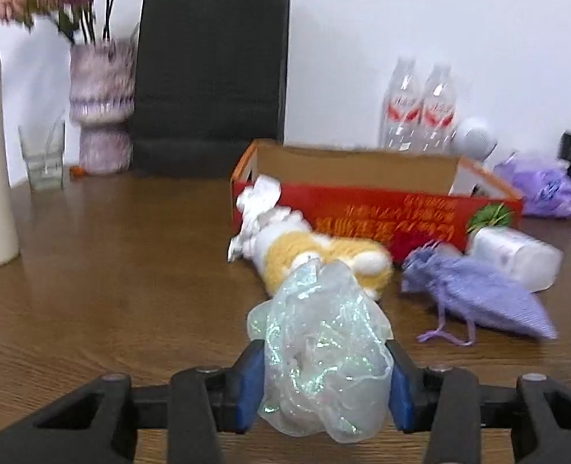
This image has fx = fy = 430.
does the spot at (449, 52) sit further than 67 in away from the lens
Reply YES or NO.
NO
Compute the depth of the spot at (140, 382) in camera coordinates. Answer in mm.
Approximately 256 mm.
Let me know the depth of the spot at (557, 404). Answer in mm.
Depth: 78 mm.
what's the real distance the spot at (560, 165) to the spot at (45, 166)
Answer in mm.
My estimate is 920 mm.
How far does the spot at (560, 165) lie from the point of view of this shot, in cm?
68.9 cm, roughly.
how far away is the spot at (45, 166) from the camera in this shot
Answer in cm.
Roughly 63.7 cm.
